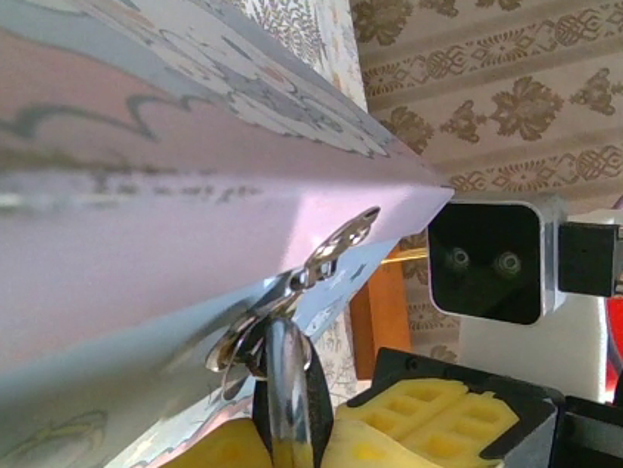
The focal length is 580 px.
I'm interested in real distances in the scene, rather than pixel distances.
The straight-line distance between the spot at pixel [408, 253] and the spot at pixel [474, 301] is 0.333 m.
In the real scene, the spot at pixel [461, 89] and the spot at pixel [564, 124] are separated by 0.115 m, point to point.
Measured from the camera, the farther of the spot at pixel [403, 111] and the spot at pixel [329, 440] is the spot at pixel [403, 111].
